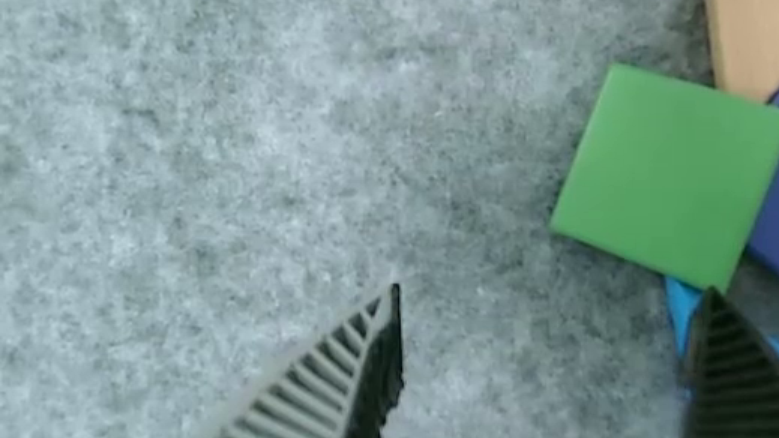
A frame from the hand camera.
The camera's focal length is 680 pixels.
Q: If the camera pans steadily, which direction, left or right, makes the green square drop out of view soonest?
A: left
Q: Which half of the photo, left or right, would you crop off to get rid of the tan triangle?
A: right
